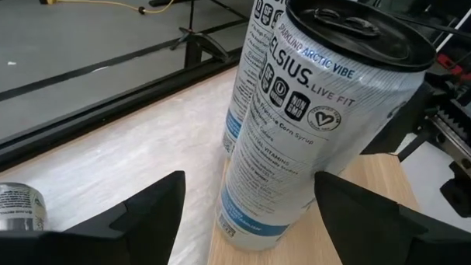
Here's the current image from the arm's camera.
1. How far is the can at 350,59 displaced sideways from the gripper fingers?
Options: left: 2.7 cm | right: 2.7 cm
right: 2.7 cm
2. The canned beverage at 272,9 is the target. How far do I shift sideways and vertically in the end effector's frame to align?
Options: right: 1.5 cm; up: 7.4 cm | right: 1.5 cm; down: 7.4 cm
right: 1.5 cm; up: 7.4 cm
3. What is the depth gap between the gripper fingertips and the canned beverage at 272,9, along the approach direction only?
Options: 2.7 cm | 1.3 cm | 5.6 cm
5.6 cm
